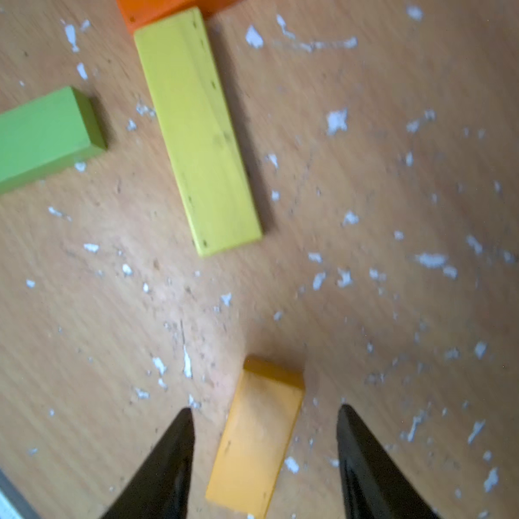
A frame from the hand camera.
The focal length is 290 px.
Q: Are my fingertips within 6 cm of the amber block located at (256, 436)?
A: Yes
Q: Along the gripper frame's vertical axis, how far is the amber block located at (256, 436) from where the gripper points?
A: Down by 3.2 cm
